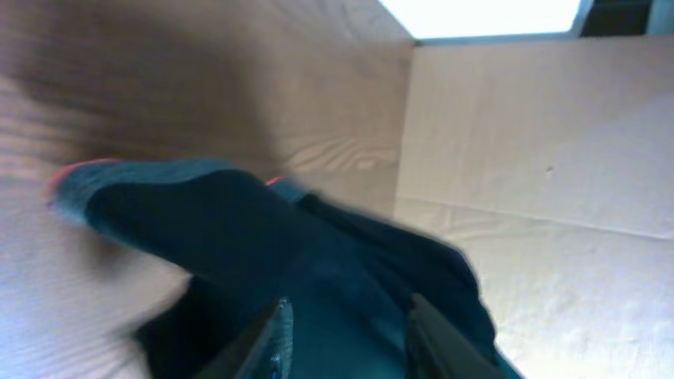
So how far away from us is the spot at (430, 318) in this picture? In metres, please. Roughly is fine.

About 0.08 m from the camera.

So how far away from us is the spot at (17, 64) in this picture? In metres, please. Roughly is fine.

About 0.23 m from the camera.

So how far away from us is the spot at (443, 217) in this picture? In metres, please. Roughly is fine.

About 0.91 m from the camera.

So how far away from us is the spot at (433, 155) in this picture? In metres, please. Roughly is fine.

About 0.91 m from the camera.

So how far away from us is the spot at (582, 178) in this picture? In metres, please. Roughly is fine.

About 0.76 m from the camera.

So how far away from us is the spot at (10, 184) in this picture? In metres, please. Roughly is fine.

About 0.24 m from the camera.

